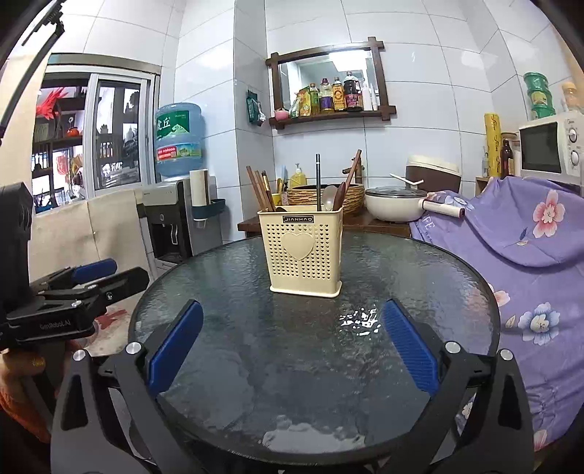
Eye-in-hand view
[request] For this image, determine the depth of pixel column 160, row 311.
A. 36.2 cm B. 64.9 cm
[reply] A.
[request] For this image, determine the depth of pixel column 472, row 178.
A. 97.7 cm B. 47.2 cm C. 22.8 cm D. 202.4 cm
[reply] A.
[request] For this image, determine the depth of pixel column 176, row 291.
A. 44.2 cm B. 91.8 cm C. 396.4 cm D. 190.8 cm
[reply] A.
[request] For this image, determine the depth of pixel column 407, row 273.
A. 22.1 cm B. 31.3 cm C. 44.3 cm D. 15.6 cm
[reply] C.
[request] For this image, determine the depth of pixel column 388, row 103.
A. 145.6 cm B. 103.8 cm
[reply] B.
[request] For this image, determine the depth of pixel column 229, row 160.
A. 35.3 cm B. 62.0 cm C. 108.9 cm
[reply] C.
